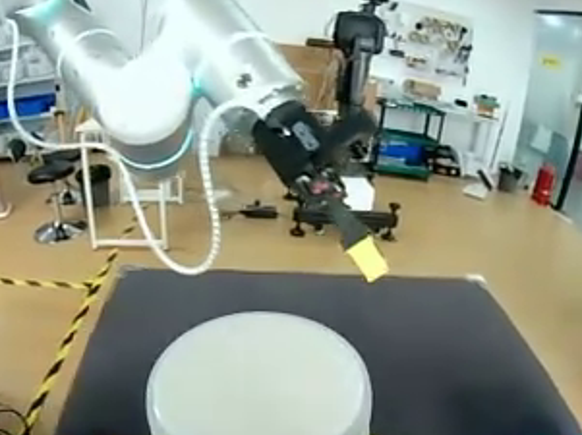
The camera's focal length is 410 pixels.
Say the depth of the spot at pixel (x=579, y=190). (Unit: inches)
137.6
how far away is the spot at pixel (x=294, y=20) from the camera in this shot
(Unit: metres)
3.791
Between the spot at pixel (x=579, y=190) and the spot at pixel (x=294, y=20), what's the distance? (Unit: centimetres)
334.0
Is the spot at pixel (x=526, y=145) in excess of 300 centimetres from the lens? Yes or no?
Yes.
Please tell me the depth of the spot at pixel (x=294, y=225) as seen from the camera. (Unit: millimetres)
2668
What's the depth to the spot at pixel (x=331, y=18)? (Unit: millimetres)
3819
